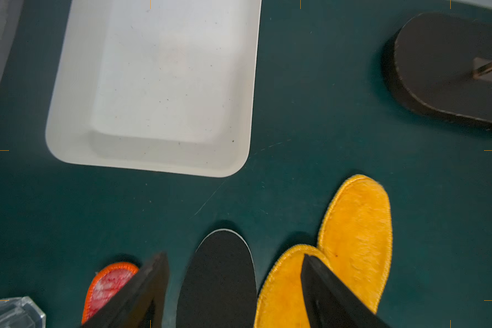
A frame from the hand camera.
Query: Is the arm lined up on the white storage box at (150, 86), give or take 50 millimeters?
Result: no
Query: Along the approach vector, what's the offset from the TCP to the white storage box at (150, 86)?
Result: about 172 millimeters
